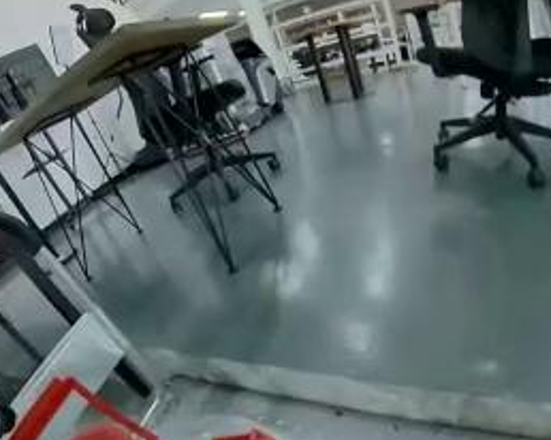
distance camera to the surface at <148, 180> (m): 3.007
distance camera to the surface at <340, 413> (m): 0.618
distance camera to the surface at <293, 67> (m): 5.553
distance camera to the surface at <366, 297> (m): 0.782
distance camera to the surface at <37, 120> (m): 1.031
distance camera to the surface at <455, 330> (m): 0.623
